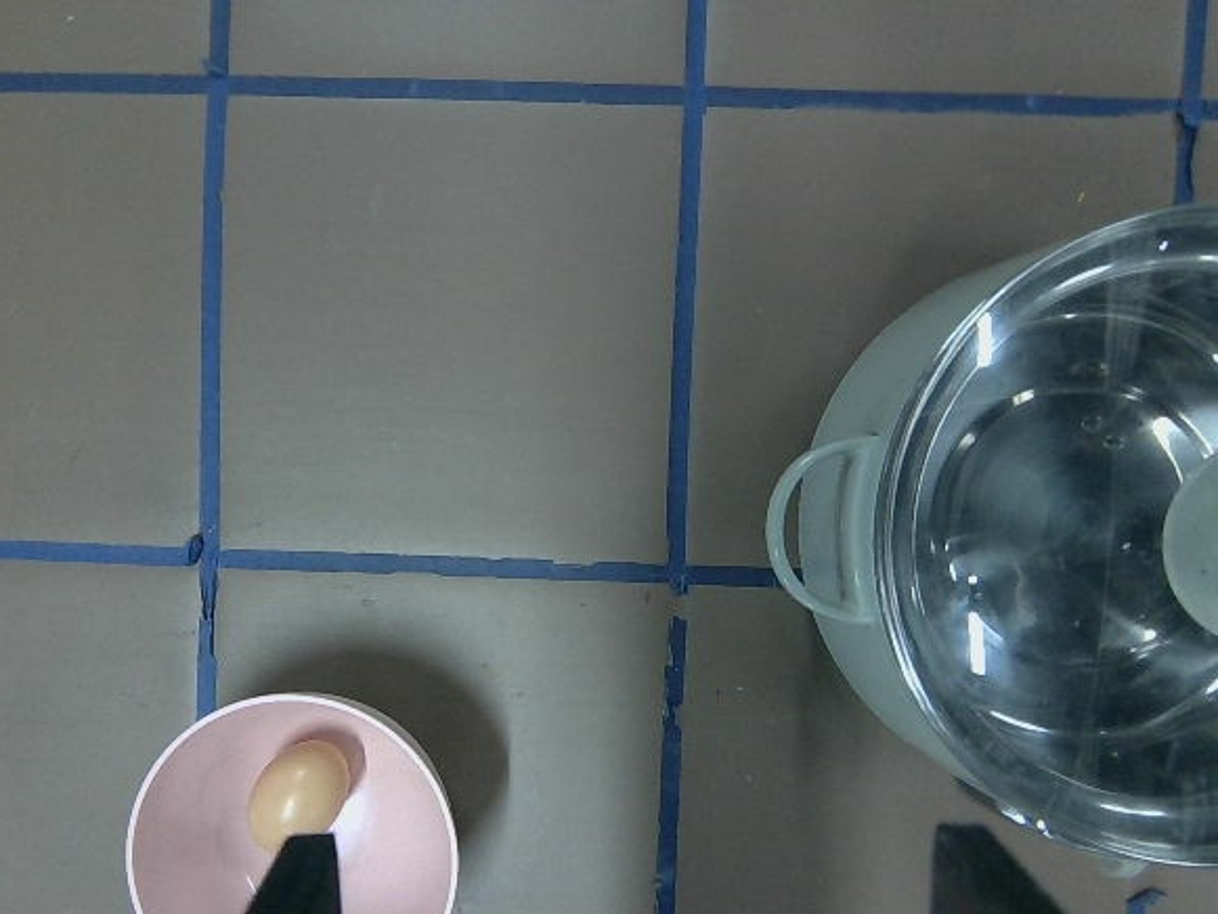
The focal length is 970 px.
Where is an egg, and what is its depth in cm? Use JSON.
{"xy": [298, 797], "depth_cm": 46.1}
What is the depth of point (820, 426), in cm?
45.8
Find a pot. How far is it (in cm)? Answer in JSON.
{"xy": [1005, 481], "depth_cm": 44.8}
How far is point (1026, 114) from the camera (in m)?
0.481
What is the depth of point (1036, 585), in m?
0.450
